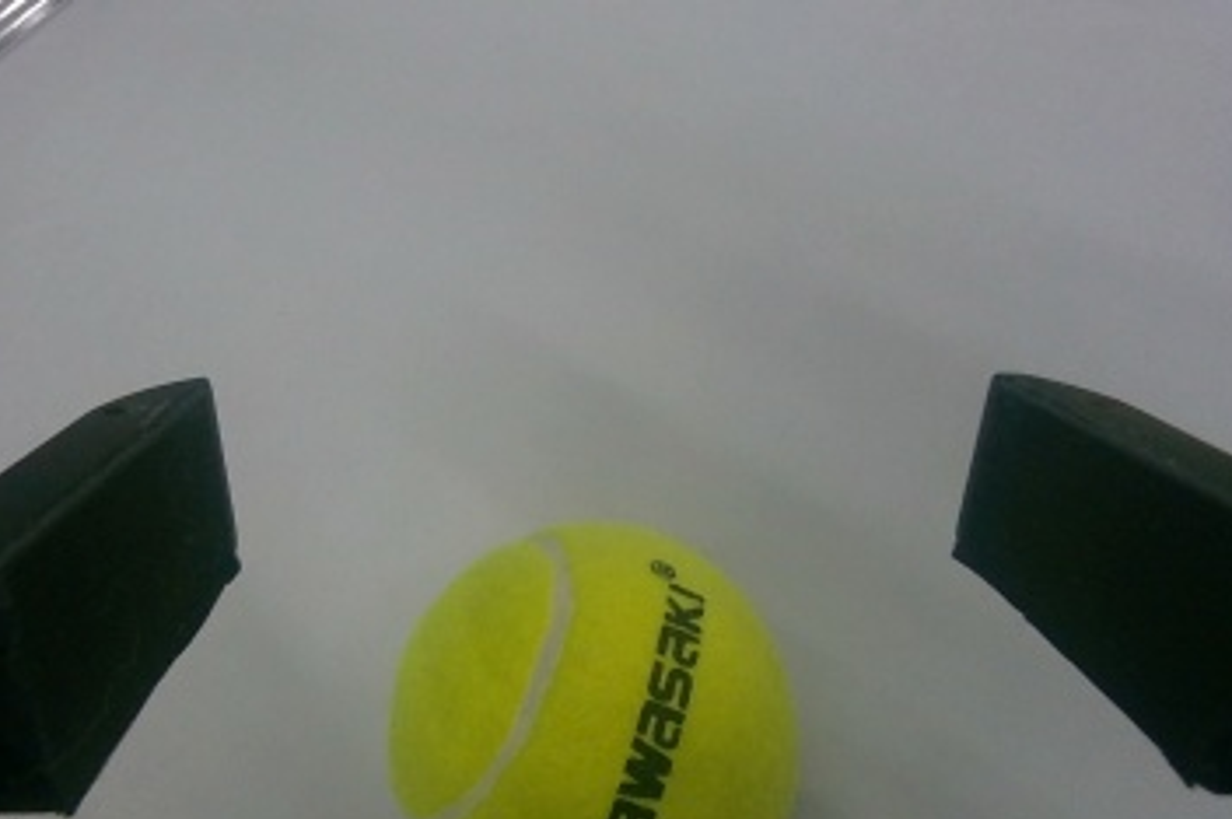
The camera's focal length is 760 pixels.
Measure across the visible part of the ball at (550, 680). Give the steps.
Actual size ≈ 6.0 cm
Edges: (397, 680), (785, 680)
Size in pixels = 785 - 397 = 388 px
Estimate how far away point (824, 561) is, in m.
0.16
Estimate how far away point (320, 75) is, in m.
0.26
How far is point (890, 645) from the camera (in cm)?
15.5
